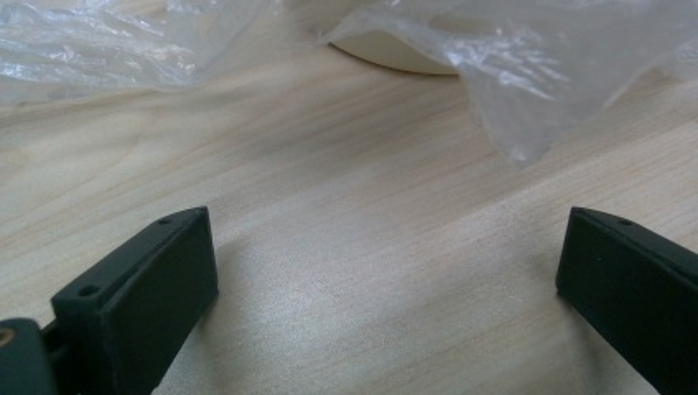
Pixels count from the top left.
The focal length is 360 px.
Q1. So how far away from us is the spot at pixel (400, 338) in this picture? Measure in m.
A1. 0.11 metres.

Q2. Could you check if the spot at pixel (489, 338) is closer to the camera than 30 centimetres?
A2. Yes.

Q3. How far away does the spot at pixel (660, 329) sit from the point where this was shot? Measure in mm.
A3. 65 millimetres.

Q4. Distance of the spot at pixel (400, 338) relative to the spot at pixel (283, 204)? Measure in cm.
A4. 6 centimetres.

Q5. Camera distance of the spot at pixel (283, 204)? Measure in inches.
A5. 5 inches.

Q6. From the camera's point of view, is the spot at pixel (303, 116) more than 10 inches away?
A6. No.

